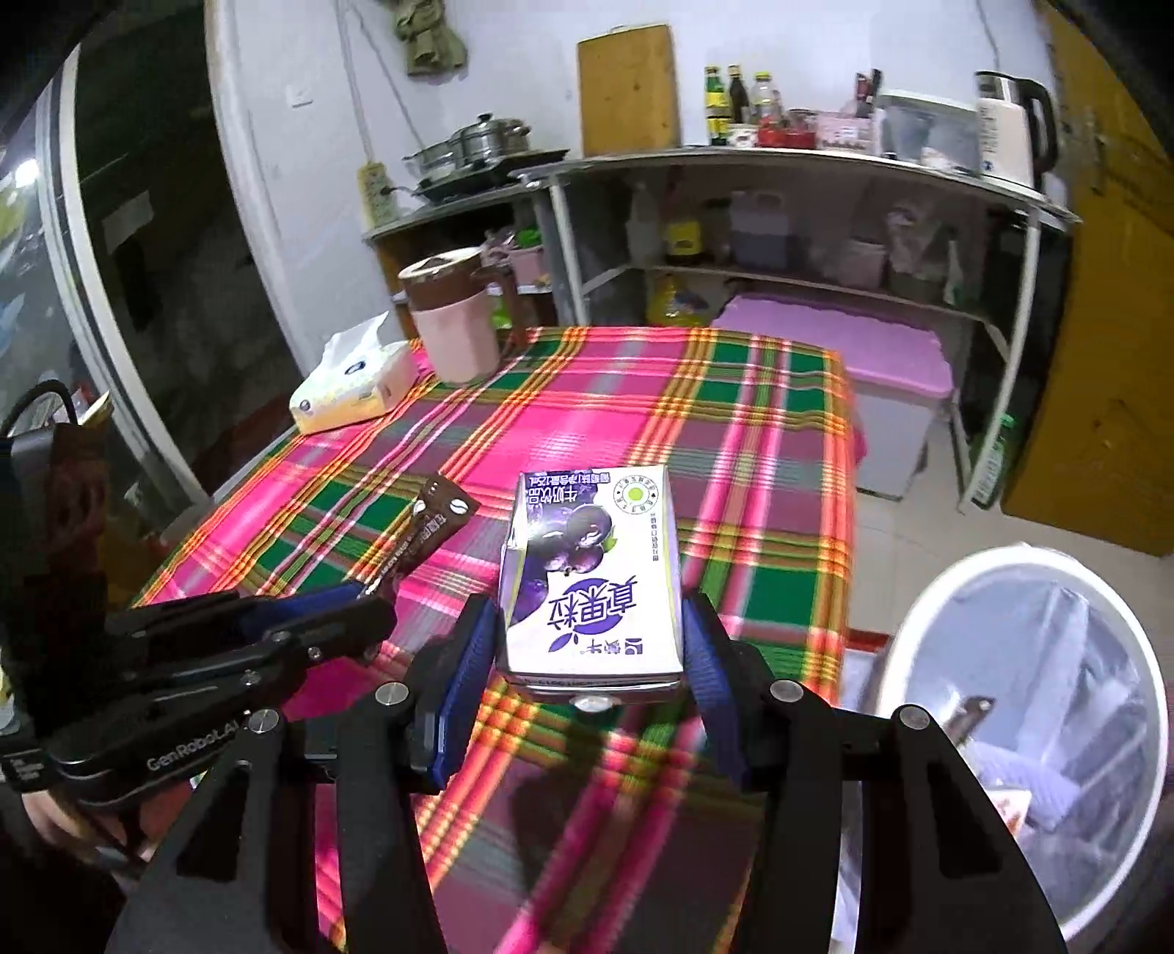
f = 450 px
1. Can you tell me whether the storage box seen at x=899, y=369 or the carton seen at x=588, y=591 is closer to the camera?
carton
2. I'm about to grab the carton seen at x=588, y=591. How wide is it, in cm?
5.2
